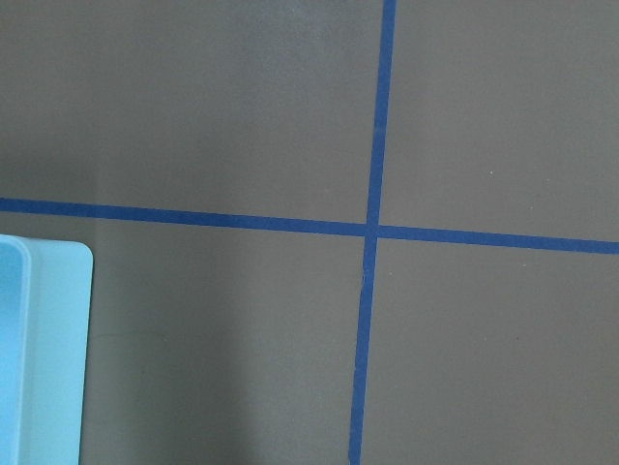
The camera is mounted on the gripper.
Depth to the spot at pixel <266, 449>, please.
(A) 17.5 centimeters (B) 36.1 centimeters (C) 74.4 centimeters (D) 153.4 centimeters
(B) 36.1 centimeters
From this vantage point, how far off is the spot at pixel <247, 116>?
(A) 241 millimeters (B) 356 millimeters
(B) 356 millimeters
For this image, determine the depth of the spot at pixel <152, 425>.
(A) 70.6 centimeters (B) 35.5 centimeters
(B) 35.5 centimeters
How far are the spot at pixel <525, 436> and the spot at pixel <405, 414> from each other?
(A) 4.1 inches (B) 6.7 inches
(A) 4.1 inches
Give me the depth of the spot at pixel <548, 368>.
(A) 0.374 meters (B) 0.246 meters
(A) 0.374 meters
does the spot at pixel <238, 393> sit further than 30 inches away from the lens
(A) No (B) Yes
(A) No
